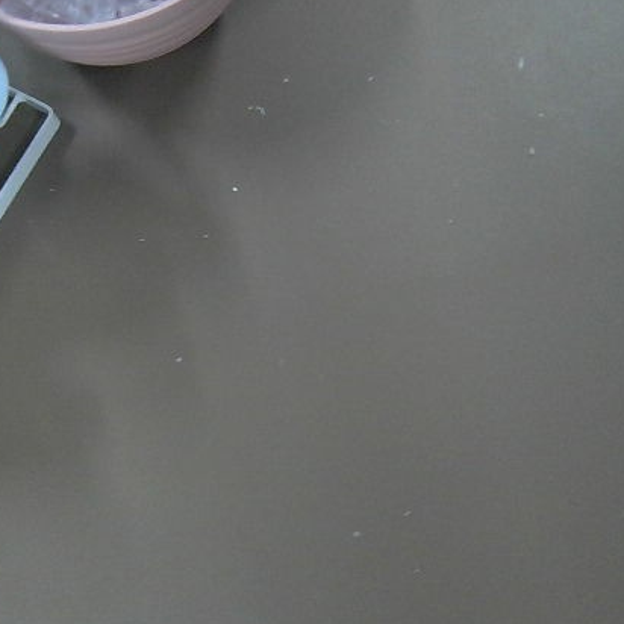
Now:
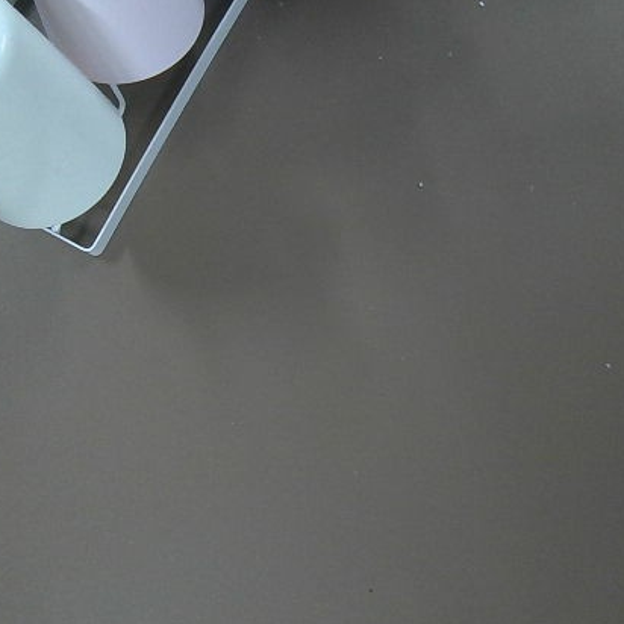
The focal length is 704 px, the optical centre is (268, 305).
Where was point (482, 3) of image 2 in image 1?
[235, 188]
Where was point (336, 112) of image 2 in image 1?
[101, 291]
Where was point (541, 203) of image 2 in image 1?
[288, 375]
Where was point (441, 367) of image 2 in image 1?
[194, 539]
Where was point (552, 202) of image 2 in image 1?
[298, 373]
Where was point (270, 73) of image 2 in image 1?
[40, 254]
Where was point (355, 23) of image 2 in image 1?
[120, 207]
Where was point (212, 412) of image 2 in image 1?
out of view
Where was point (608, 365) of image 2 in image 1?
[350, 533]
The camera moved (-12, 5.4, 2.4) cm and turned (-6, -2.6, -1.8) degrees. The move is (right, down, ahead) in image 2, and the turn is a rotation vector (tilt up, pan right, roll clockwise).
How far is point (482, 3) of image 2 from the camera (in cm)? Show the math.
In image 1: (235, 188)
Lens distortion: small
Without the rotation = (235, 188) rotated by (6, 2.6, 1.8) degrees = (272, 110)
Shift in x = 272 - 482 = -210 px
Pixels from centre = 272 - 268 = 4 px
Depth = (focal length · move right - pixels from centre · move ahead) / shift = (704 · (-12) - 4 · 2.4) / (-210) = (-8448 - 9.6) / (-210) = -8457.6 / (-210) = 40.3 cm
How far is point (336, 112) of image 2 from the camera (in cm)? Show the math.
In image 1: (101, 291)
Lens distortion: small
Without the rotation = (101, 291) rotated by (6, 2.6, 1.8) degrees = (135, 213)
Shift in x = 135 - 336 = -201 px
Pixels from centre = 135 - 268 = -133 px
Depth = (focal length · move right - pixels from centre · move ahead) / shift = (704 · (-12) - (-133) · 2.4) / (-201) = (-8448 - (-319.2)) / (-201) = -8128.8 / (-201) = 40.4 cm
